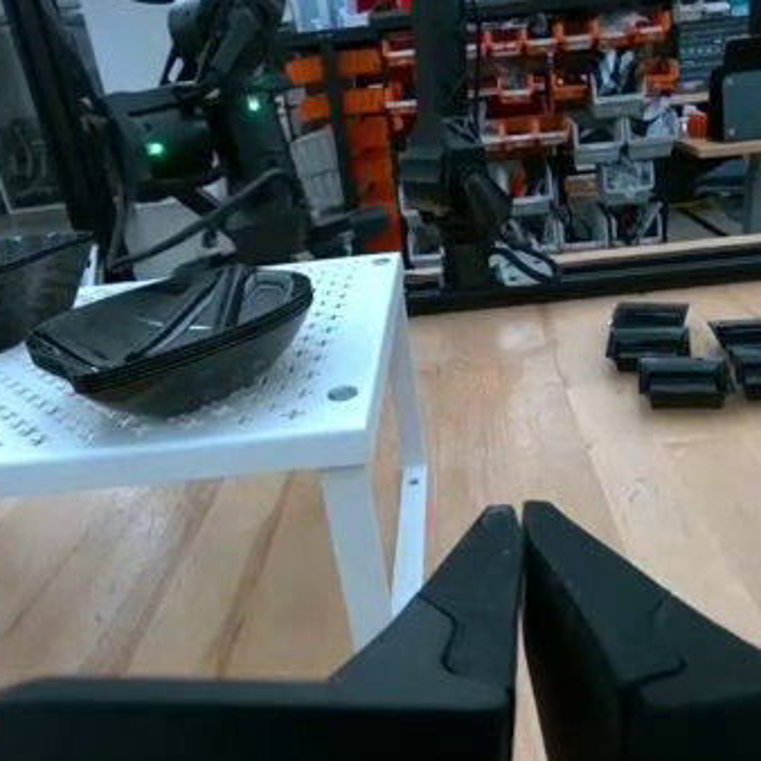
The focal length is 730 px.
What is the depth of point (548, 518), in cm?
9.8
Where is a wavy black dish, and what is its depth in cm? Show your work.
Location: (154, 350)
Endpoints: (68, 382), (311, 297)
Apparent span = √((311 − 68)² + (382 − 297)²) = 257 px
Physical span ≈ 7.9 cm
Depth = focal length × physical span / apparent span = 730 × 7.9 / 257 = 22.4 cm
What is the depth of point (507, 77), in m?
2.18
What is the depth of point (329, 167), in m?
2.77
